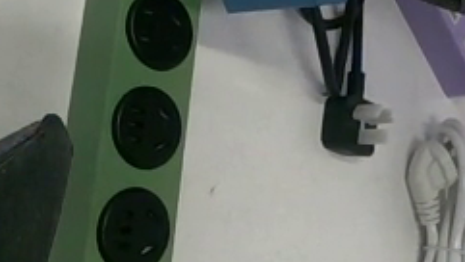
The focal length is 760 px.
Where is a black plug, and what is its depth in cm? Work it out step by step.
Position in the image: (352, 130)
Edges: (328, 97), (375, 143)
Span in pixels = sqrt((375 - 328)**2 + (143 - 97)**2) = 66 px
True span ~ 4.1 cm
Distance = focal length * true span / span in pixels = 760 * 4.1 / 66 = 47.2 cm
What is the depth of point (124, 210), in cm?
31.9
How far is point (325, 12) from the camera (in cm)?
48.3
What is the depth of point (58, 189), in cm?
14.6
